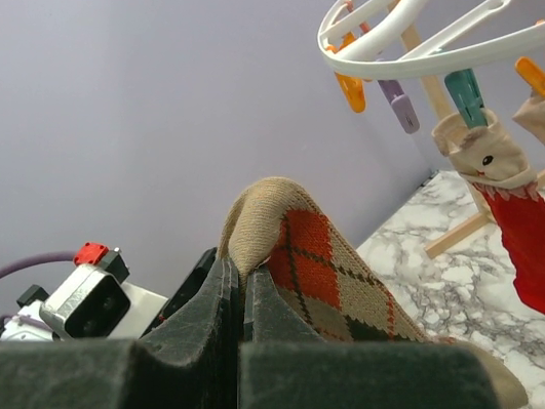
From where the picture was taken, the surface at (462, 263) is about 72 centimeters away.
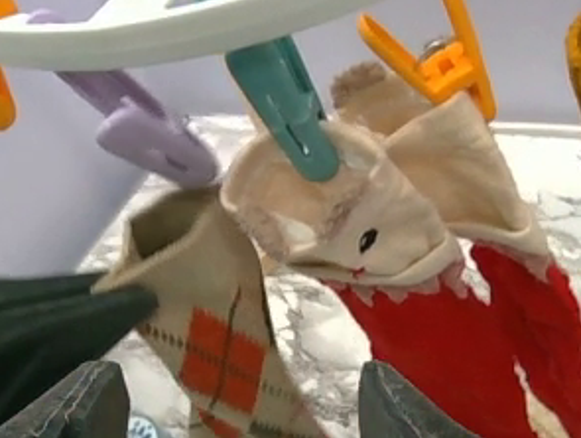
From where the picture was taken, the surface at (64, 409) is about 11 centimeters away.
